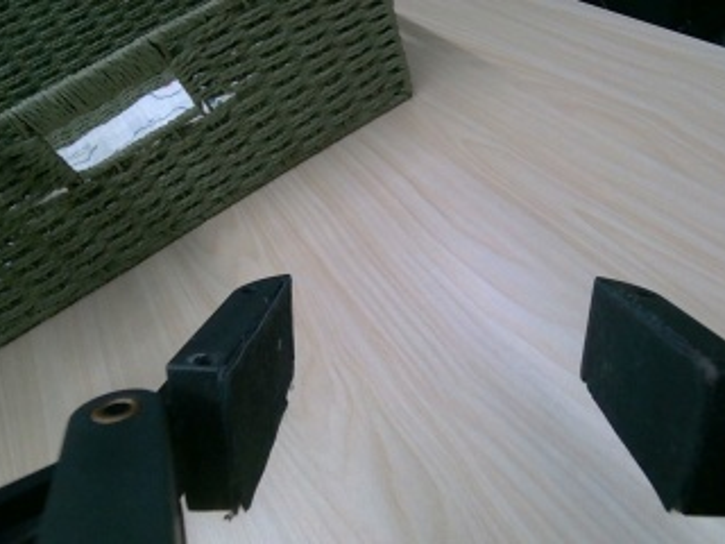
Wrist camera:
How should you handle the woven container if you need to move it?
Grip it gently by its rim or the handle opening in its side so the weave isn't crushed or snagged.
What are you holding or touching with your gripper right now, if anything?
Nothing is held between my gripper's fingers.
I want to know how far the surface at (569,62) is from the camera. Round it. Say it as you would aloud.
thirty-six centimetres
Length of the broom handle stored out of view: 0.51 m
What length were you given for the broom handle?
The broom handle's length was given as 0.51 m.
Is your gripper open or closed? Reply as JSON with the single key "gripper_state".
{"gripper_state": "open"}
